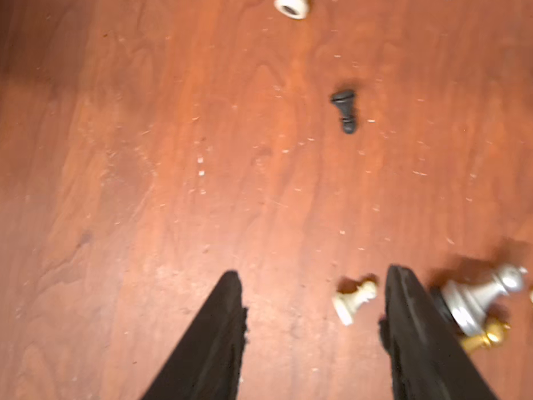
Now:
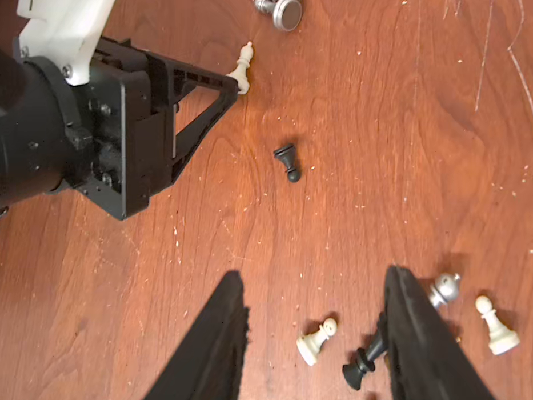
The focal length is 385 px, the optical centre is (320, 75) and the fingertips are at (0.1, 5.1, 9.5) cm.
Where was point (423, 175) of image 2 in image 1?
[498, 153]
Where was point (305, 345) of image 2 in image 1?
[342, 303]
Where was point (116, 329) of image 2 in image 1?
[125, 248]
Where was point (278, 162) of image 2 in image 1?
[331, 107]
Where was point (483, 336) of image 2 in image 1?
[530, 326]
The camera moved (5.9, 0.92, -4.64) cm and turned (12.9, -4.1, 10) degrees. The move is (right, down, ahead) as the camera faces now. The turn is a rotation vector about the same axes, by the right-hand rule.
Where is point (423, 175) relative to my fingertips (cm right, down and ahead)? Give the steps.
Same point in image 1: (498, 153)
Lens distortion: small
Without the rotation = (498, 153) rotated by (-12.9, 4.1, -10) degrees = (566, 214)
Parallax in x = 566 − 423 = 143 px
Pixels from centre = 566 − 320 = 246 px
Depth = (focal length × move right − pixels from centre × move ahead) ÷ parallax = (385 × 5.9 − 246 × (-4.64)) ÷ 143 = (2271.5 − (-1141.44)) ÷ 143 = 3412.94 ÷ 143 = 23.9 cm
Right of the camera ≈ 6.4 cm
Down from the camera ≈ 5.8 cm
Offset = (right, down, depth) − fingertips = (6.4, 5.8, 23.9) − (0.1, 5.1, 9.5) = (6.3, 0.7, 14.4) cm
Between the fingers? no
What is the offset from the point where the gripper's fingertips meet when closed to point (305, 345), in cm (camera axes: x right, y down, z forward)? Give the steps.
Same point in image 1: (342, 303)
Lens distortion: small
Without the rotation = (342, 303) rotated by (-12.9, 4.1, -10) degrees = (432, 432)
Parallax in x = 432 − 305 = 127 px
Pixels from centre = 432 − 320 = 112 px
Depth = (focal length × move right − pixels from centre × move ahead) ÷ parallax = (385 × 5.9 − 112 × (-4.64)) ÷ 127 = (2271.5 − (-519.68)) ÷ 127 = 2791.18 ÷ 127 = 22.0 cm
Right of the camera ≈ -0.8 cm
Down from the camera ≈ 14.4 cm
Offset = (right, down, depth) − fingertips = (-0.8, 14.4, 22.0) − (0.1, 5.1, 9.5) = (-0.9, 9.3, 12.5) cm
Between the fingers? no
